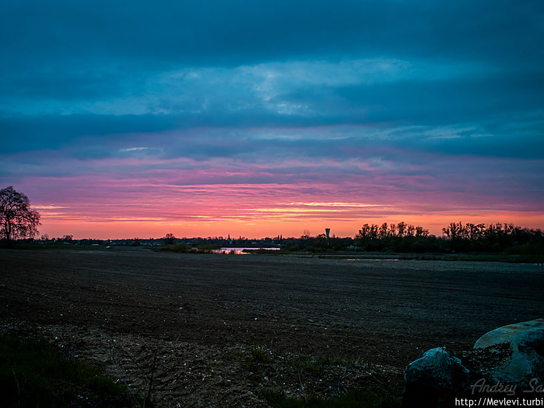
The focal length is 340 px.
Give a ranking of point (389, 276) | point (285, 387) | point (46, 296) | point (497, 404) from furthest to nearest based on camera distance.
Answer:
point (389, 276) → point (46, 296) → point (285, 387) → point (497, 404)

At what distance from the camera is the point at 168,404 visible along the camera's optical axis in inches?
204

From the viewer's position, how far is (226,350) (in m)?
7.62

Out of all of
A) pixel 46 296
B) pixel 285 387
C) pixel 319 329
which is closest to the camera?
pixel 285 387

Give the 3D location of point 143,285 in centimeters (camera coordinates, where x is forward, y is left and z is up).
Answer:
(1745, 662, -424)

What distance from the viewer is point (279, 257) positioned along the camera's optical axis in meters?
53.5

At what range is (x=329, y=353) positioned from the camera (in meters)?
7.72

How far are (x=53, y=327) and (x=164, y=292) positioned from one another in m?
6.60

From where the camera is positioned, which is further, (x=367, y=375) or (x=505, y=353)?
(x=367, y=375)

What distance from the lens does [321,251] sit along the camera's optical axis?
259 ft

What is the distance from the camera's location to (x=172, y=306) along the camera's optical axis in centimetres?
1216

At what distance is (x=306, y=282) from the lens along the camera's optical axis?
69.3 ft

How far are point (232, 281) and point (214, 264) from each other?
1593cm

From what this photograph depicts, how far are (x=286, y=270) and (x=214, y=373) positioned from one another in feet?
76.2

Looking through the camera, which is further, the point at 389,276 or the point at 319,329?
the point at 389,276

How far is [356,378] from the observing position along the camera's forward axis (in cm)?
629

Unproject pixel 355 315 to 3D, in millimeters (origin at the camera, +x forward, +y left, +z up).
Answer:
(11499, -2824, -3796)

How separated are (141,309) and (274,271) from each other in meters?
17.7

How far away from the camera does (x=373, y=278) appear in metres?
24.2

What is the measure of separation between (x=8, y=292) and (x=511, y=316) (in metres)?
19.2

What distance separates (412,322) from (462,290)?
9.85 metres

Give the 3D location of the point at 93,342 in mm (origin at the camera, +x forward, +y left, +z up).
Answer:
(7822, 4146, -3232)

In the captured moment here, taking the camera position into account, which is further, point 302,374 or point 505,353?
point 302,374
